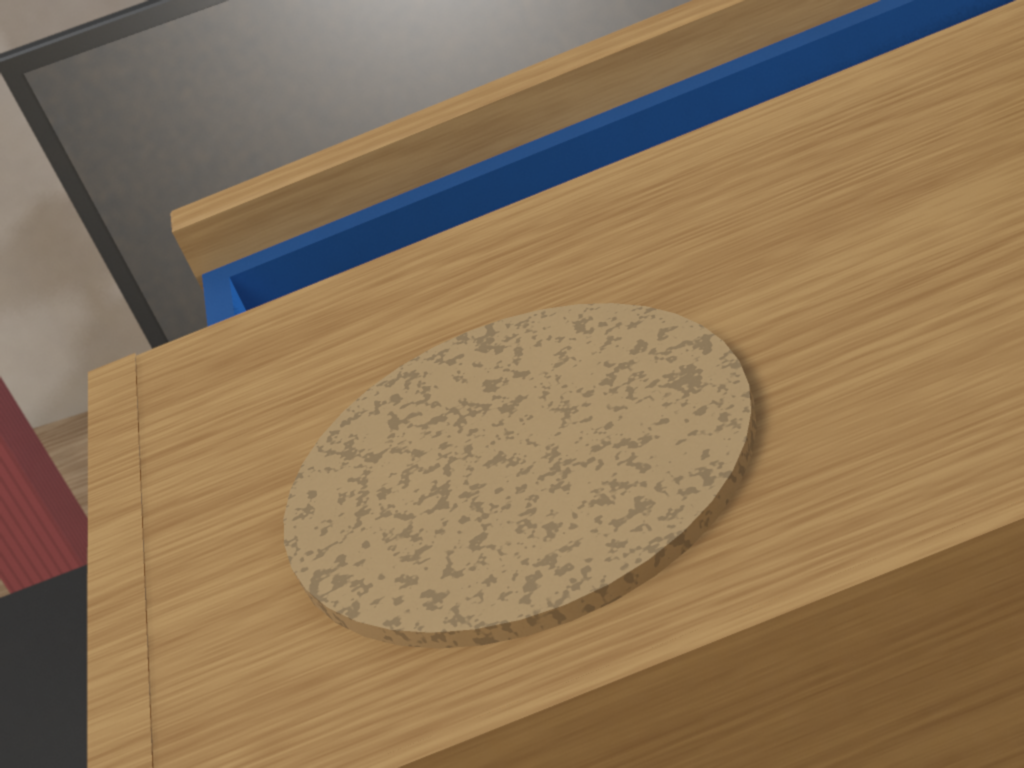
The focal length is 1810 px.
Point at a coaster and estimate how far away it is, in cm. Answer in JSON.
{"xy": [520, 475], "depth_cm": 34.1}
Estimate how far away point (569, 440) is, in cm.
34.4
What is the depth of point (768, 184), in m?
0.401
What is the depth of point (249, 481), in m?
0.376
